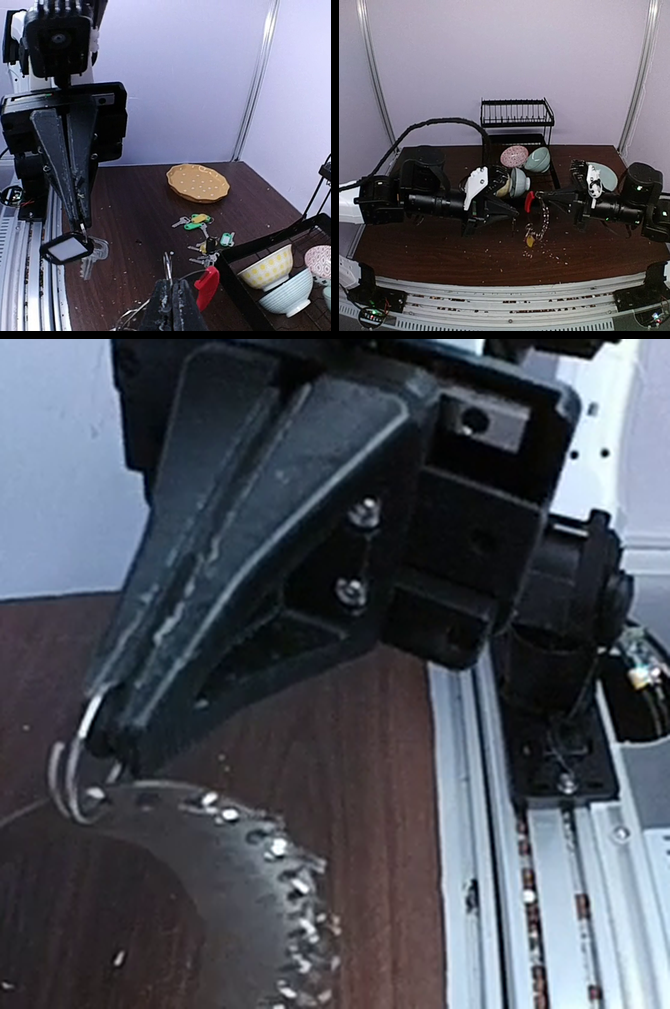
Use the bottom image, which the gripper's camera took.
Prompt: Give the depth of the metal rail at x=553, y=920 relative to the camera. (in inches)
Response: 17 inches

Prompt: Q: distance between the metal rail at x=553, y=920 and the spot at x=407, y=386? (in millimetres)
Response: 355 millimetres

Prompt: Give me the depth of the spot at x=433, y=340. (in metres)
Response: 0.16 metres

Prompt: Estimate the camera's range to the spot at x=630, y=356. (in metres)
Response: 0.42 metres

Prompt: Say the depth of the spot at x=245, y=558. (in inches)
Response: 5 inches

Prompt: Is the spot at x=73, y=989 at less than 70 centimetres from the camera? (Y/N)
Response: Y

